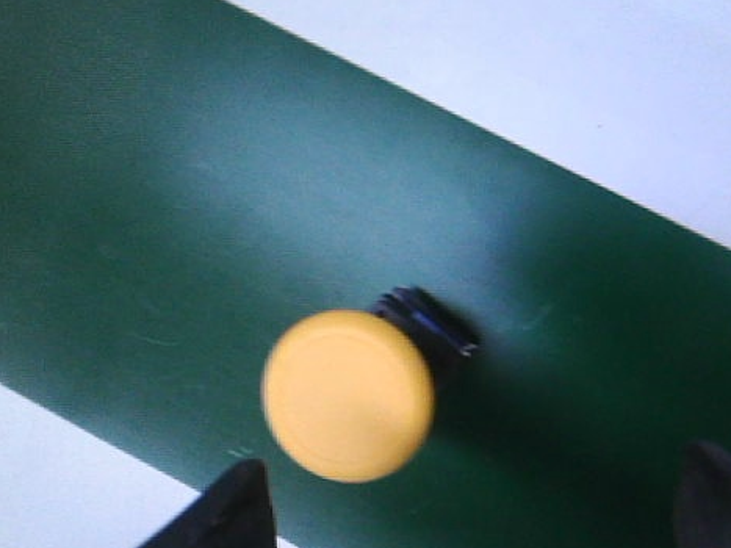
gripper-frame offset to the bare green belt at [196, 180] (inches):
3.6 left, 0.8 up, 5.7 forward
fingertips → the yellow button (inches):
2.2
